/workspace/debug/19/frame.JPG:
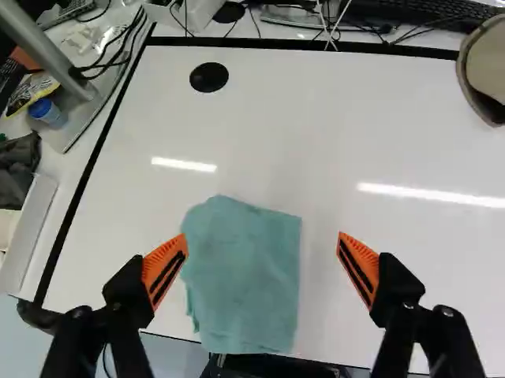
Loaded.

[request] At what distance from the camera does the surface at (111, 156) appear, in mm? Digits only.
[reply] 373
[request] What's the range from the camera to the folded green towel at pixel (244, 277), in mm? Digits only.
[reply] 277
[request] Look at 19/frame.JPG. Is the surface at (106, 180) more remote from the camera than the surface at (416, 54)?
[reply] Nope
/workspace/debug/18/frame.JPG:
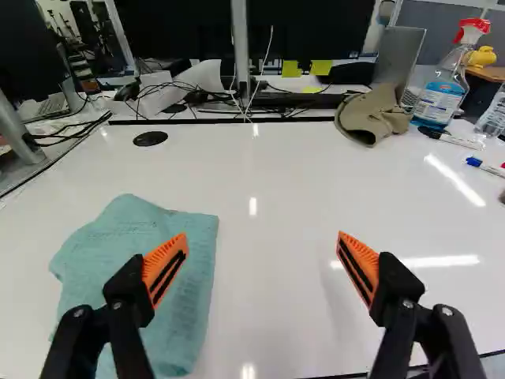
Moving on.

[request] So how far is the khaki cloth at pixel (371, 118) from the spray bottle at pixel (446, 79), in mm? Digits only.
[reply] 217
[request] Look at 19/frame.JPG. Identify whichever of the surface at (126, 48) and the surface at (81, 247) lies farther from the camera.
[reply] surface at (126, 48)
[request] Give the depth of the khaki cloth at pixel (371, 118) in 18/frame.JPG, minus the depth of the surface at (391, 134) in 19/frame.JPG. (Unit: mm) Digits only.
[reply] 188
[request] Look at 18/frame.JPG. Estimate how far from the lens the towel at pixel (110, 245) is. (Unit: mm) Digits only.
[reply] 224
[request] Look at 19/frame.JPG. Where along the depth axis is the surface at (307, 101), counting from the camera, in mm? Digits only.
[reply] 390
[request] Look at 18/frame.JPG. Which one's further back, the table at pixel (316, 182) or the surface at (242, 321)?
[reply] table at pixel (316, 182)
